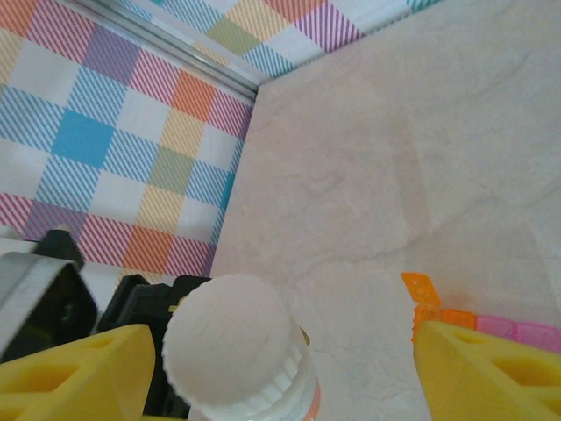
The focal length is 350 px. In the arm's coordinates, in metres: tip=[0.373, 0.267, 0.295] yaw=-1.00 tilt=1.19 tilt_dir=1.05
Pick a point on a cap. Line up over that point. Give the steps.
Cap: pixel (231, 338)
Going straight down, the gripper lands: right of the picture
Gap right in the picture ≈ -0.018 m
Gap up in the picture ≈ 0.002 m
Picture right, in the arm's axes = (cos(yaw), sin(yaw)) = (cos(-1.00), sin(-1.00)) = (0.540, -0.841)
Picture up, in the arm's axes = (-sin(yaw), cos(yaw)) = (0.841, 0.540)
Move = gap right * picture right + gap up * picture up = -0.018 * (0.540, -0.841) + 0.002 * (0.841, 0.540) = (-0.008, 0.016) m
Target = tip + move = (0.373, 0.267) + (-0.008, 0.016) = (0.365, 0.283) m
Length of the move = sqrt((-0.008)^2 + 0.016^2) = 0.018 m
Already lined up (within 0.02 m)? 0.018 < 0.02, so yes
